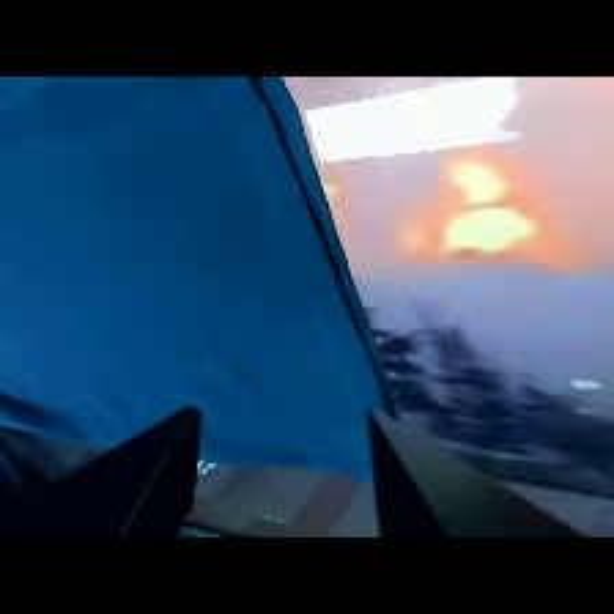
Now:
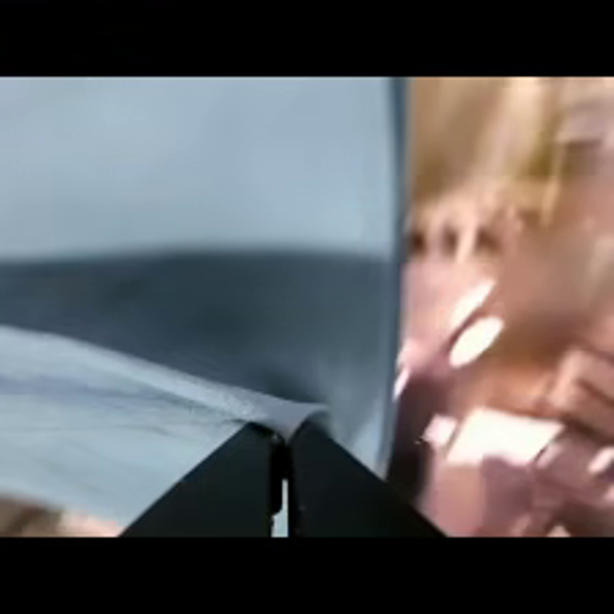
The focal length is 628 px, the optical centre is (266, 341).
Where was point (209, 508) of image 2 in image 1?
on the gripper
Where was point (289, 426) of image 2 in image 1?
moved
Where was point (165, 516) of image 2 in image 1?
on the gripper
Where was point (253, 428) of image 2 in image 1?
on the gripper
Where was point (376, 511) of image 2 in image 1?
on the gripper
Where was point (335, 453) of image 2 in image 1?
on the gripper
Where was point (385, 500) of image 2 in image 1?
on the gripper
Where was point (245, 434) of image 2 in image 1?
on the gripper
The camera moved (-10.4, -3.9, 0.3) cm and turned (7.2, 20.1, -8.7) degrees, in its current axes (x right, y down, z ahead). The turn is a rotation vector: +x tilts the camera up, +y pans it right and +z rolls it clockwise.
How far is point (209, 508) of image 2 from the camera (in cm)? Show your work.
Match in image 1: it moves with the camera, so can't triangulate
Estimated depth ≈ 12.8 cm
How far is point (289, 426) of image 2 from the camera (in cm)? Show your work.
Match in image 1: it moved, so can't triangulate
Estimated depth ≈ 18.2 cm
